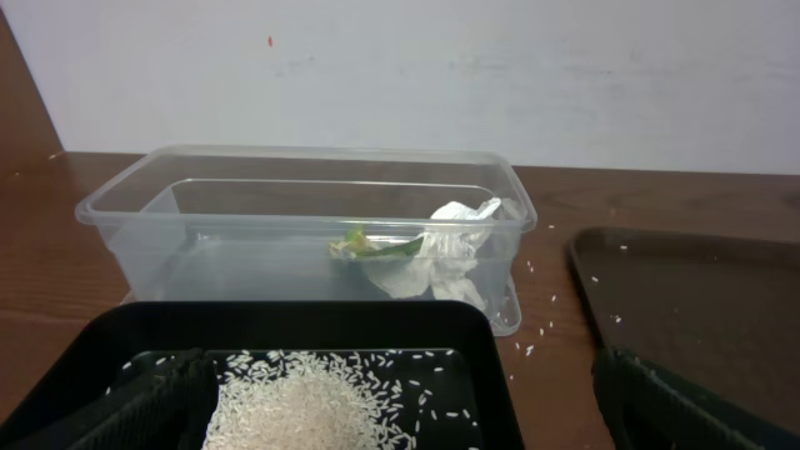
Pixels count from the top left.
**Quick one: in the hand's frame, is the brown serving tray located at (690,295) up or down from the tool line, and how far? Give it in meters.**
0.146 m down

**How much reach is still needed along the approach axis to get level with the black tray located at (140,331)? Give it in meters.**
approximately 0.155 m

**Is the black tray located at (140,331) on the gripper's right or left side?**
left

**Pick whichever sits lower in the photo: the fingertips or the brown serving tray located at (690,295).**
the fingertips

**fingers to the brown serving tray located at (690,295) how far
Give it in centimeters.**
approximately 37.7 cm

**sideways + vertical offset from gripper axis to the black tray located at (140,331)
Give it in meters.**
0.189 m left, 0.124 m down

